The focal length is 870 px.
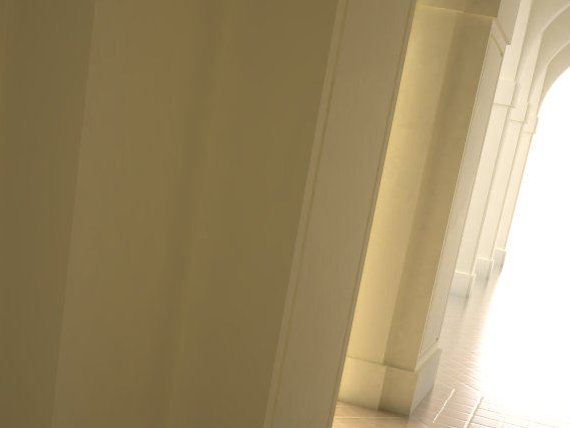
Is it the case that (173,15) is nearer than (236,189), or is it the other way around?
(173,15)

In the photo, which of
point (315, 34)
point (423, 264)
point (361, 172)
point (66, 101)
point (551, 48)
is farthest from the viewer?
point (551, 48)

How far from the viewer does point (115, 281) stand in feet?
10.7

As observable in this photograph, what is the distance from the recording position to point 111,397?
338 centimetres

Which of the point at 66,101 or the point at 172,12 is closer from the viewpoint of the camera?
the point at 66,101

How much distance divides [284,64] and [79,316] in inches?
53.5

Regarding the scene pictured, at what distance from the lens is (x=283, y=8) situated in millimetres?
3733

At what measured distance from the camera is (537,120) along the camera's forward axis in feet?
78.2

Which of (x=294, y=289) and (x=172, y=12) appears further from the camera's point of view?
(x=294, y=289)

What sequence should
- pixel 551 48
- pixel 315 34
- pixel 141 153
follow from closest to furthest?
pixel 141 153, pixel 315 34, pixel 551 48

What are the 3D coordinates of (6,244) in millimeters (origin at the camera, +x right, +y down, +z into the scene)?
(-929, 107, 3014)

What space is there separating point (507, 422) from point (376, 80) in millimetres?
5112

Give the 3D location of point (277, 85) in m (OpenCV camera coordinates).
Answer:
(-0.03, -0.51, 3.75)

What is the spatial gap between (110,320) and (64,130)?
732 mm

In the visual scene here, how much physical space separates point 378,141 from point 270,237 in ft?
4.13

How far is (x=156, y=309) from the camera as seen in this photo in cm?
363

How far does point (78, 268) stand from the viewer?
301 cm

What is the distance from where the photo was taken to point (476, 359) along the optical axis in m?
11.2

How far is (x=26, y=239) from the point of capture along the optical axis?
2.99m

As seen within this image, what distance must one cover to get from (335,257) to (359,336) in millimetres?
3897

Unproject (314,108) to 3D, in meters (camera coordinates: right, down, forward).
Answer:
(0.12, -0.41, 3.70)

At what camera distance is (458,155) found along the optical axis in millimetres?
7969

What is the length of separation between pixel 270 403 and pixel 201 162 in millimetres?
1074
